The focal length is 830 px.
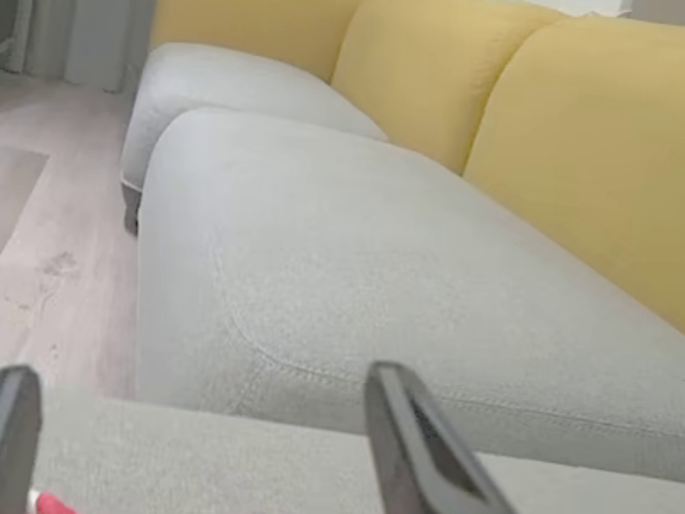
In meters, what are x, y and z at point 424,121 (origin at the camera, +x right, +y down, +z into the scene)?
(0.173, -0.302, 1.963)

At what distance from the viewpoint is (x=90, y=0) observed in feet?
11.126

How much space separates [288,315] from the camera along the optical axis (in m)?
0.687

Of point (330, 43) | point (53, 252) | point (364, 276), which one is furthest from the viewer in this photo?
point (330, 43)

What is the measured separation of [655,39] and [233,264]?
84.8cm

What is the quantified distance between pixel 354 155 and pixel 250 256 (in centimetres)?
61.2

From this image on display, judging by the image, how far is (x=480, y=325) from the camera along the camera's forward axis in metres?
0.752

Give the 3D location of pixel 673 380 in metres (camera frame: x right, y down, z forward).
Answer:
(0.287, 0.110, 0.783)

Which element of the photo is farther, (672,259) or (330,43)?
(330,43)

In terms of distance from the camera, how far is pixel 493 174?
1.638m

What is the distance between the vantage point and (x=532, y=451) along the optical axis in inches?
26.58

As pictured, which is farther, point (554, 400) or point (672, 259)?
point (672, 259)

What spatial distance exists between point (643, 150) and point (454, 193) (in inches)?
10.04

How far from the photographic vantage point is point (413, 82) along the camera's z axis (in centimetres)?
207.7

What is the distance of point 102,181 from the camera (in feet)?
7.068

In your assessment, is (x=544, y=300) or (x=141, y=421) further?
(x=544, y=300)

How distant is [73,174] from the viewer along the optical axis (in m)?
2.140

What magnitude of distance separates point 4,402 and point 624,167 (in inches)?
48.99

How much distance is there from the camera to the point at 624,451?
0.699 m

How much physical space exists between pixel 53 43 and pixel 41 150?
1.332m

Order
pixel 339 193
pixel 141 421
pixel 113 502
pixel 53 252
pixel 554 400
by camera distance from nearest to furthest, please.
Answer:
pixel 113 502, pixel 141 421, pixel 554 400, pixel 339 193, pixel 53 252

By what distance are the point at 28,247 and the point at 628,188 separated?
1.066 meters

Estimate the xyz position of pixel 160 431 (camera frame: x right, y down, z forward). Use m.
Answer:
(-0.093, 0.089, 0.412)
